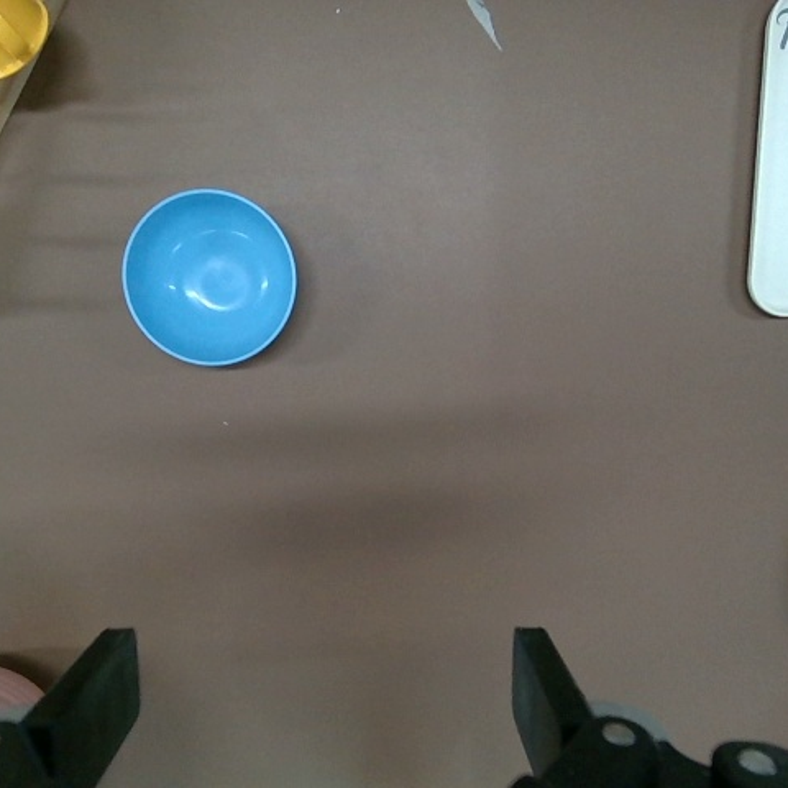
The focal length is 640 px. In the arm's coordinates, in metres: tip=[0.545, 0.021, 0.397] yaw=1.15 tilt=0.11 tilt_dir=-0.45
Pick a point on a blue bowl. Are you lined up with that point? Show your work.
Blue bowl: at (207, 263)
Going straight down, the gripper lands at: (358, 379)
Gap right in the picture ≈ -0.124 m
Gap up in the picture ≈ 0.101 m
Picture right, in the arm's axes = (cos(yaw), sin(yaw)) = (cos(1.15), sin(1.15)) = (0.408, 0.913)
Picture up, in the arm's axes = (-sin(yaw), cos(yaw)) = (-0.913, 0.408)
Move = gap right · picture right + gap up · picture up = -0.124 · (0.408, 0.913) + 0.101 · (-0.913, 0.408) = (-0.143, -0.072) m
New position = tip + move = (0.545, 0.021) + (-0.143, -0.072) = (0.402, -0.051) m
Length of the move = √((-0.143)² + (-0.072)²) = 0.160 m
Lined up (within 0.02 m)? 0.160 ≥ 0.02, so no
